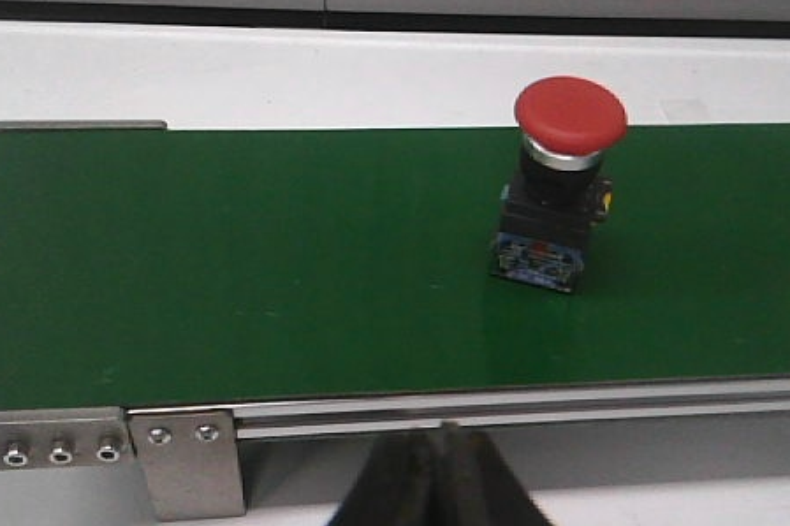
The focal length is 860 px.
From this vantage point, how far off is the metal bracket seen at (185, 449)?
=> Approx. 29.7cm
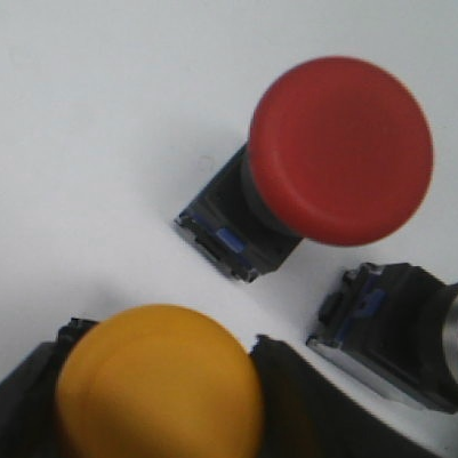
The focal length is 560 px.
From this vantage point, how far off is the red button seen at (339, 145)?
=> Approx. 11.3cm
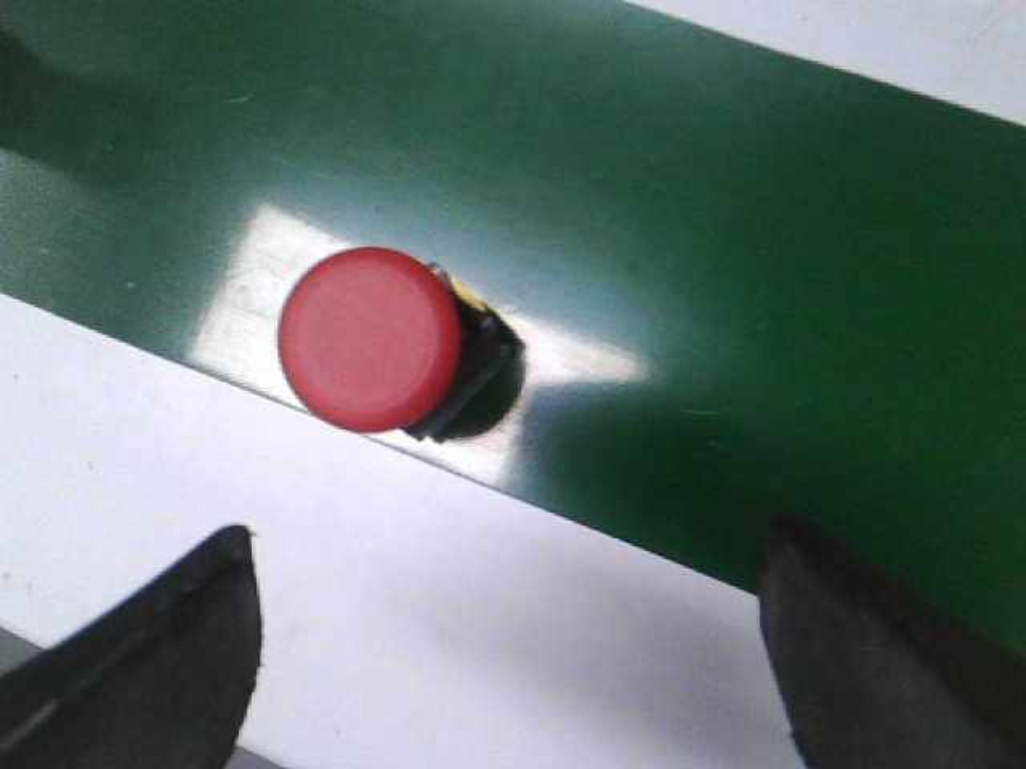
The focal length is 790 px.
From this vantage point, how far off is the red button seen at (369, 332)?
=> Approx. 14.4cm
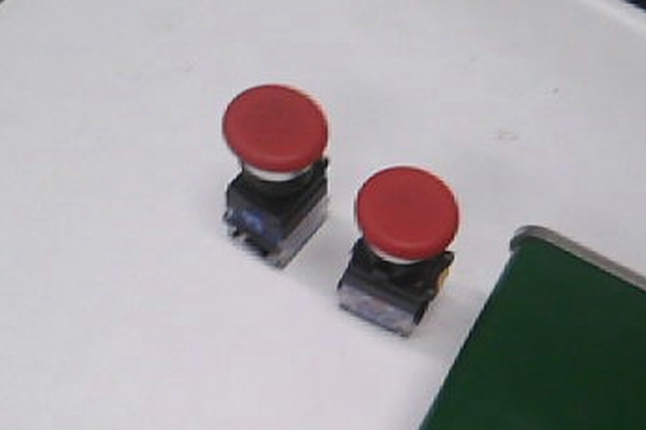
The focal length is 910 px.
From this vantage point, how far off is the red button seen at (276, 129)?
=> Approx. 33.2cm
